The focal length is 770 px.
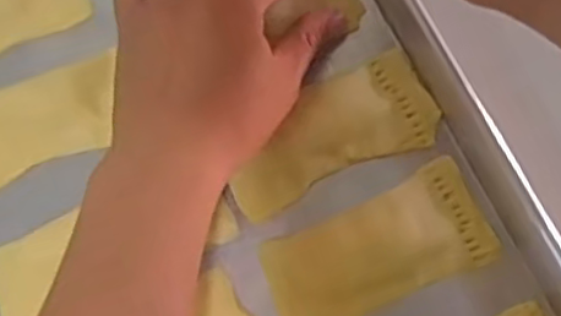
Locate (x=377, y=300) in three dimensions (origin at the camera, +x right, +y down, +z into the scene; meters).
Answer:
(0.048, 0.070, 0.378)

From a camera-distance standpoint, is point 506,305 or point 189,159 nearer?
point 189,159

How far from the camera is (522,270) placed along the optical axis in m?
0.379

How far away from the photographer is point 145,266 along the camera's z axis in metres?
0.293

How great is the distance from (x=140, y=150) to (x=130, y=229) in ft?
0.128

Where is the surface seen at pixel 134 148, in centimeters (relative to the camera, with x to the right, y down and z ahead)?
(-6.1, -0.4, 32.8)

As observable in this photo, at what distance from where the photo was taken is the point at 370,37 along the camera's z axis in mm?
418

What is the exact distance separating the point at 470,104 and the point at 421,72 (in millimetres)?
37

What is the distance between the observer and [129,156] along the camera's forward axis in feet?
1.072

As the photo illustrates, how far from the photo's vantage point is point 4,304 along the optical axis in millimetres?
399

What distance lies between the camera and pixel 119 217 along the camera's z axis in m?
0.306

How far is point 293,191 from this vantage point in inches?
15.61

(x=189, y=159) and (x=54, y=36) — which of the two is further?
(x=54, y=36)

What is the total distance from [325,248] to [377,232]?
0.089ft

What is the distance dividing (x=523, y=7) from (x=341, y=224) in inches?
5.75

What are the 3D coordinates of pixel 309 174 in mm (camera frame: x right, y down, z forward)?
(15, 8, 397)

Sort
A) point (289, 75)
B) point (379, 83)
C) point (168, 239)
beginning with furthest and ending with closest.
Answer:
1. point (379, 83)
2. point (289, 75)
3. point (168, 239)

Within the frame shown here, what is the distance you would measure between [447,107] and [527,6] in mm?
118

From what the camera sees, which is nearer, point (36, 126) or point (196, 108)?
point (196, 108)

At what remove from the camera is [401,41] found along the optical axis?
0.410 meters

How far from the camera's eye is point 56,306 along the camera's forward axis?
0.953 feet

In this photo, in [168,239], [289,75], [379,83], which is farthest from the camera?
[379,83]

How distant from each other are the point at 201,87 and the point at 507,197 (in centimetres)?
16.0
